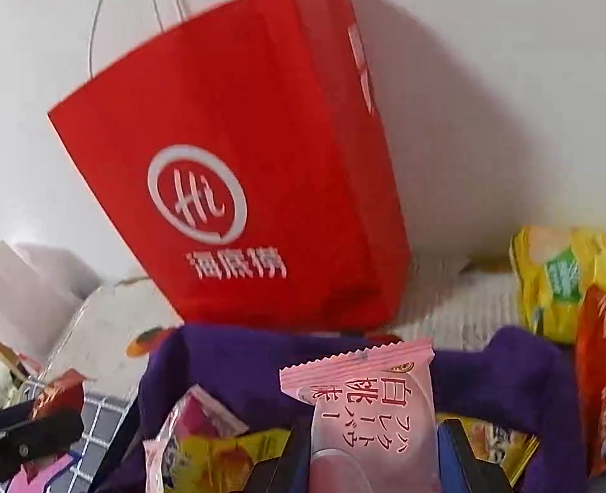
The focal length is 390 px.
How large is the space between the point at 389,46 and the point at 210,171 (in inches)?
6.44

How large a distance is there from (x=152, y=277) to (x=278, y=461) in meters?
0.308

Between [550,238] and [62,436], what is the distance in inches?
13.86

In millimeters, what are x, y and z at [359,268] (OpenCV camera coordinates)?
(40, 15, 271)

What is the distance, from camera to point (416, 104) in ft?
0.970

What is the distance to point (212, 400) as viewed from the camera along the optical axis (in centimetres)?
29.9

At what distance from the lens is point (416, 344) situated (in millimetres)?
120

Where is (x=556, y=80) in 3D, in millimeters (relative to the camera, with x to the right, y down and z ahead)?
(184, -143, 239)

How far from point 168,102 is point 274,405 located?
0.756 feet

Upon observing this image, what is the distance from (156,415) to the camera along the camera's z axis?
11.79 inches

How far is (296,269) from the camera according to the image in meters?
0.286

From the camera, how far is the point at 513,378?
0.207m

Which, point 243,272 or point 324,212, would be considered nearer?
point 324,212

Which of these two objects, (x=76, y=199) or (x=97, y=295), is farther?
(x=97, y=295)

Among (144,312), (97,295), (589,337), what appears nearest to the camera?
(589,337)

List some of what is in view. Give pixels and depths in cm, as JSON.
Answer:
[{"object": "pink peach snack packet", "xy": [371, 443], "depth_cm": 9.8}]

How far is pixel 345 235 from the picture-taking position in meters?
0.255

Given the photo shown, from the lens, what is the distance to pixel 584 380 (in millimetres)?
179
